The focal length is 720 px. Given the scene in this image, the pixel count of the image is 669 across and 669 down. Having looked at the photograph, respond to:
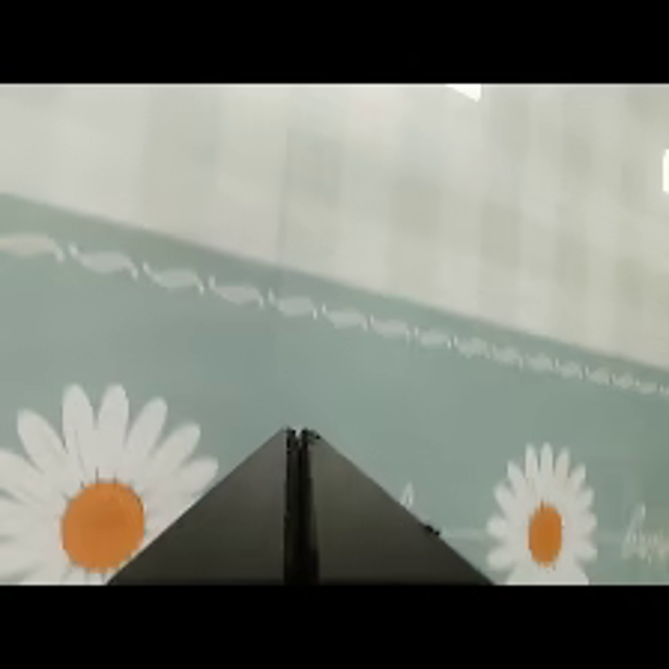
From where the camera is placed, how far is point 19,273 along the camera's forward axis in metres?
0.303

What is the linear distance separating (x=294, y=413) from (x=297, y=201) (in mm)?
114

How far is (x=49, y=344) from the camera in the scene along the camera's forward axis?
0.309 m

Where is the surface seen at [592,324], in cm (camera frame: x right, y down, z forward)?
(21.4, -1.7, 54.6)

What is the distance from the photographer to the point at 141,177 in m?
0.336

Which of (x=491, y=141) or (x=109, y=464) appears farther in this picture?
(x=491, y=141)

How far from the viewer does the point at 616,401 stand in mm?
560

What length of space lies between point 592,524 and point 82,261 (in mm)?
414

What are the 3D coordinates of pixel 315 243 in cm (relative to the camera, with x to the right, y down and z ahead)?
(0.2, -5.7, 39.5)

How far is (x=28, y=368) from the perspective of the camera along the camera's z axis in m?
0.303

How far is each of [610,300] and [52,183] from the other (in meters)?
0.429

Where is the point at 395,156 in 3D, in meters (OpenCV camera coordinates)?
(0.051, -0.114, 0.433)

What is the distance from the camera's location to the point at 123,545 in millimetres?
323

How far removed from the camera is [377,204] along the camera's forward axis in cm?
42.3

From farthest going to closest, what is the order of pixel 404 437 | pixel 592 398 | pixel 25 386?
pixel 592 398 → pixel 404 437 → pixel 25 386

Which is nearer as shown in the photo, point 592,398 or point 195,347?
point 195,347

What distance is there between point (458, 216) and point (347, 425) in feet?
0.527

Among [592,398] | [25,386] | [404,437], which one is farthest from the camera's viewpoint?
[592,398]

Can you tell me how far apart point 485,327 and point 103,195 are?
26.3 cm

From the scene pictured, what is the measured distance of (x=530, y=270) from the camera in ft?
1.657

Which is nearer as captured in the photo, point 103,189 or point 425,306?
point 103,189

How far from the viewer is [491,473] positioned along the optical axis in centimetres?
47.0

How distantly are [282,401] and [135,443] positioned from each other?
3.27 inches
